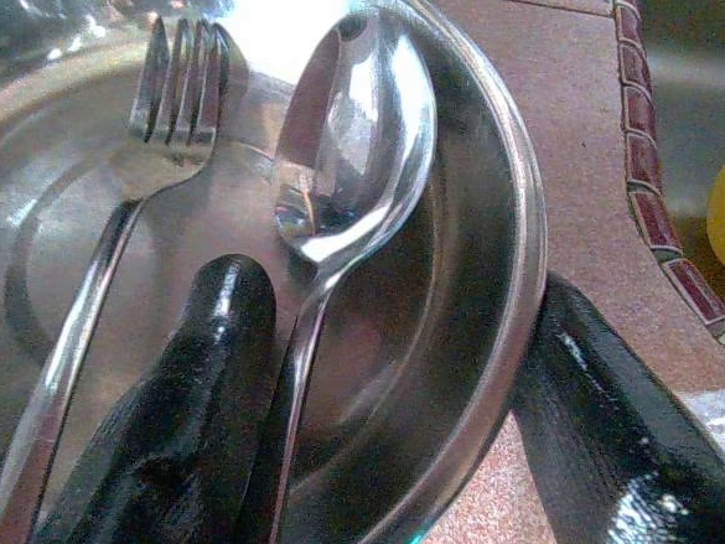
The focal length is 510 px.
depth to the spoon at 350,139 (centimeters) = 11.1
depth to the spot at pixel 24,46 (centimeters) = 14.0
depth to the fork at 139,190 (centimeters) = 13.0
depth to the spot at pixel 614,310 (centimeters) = 12.6
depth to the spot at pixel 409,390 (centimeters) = 9.9
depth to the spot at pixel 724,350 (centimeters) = 12.2
